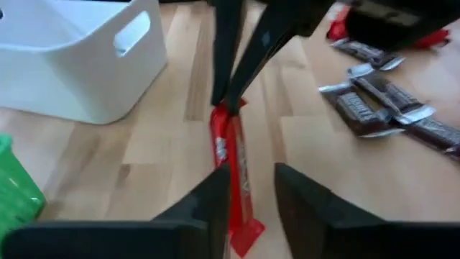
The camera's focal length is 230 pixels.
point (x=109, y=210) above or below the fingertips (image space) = below
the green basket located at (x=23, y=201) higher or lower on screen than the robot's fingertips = lower
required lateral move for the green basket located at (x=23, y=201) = left
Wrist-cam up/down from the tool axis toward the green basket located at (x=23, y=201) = down
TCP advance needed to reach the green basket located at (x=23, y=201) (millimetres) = 26
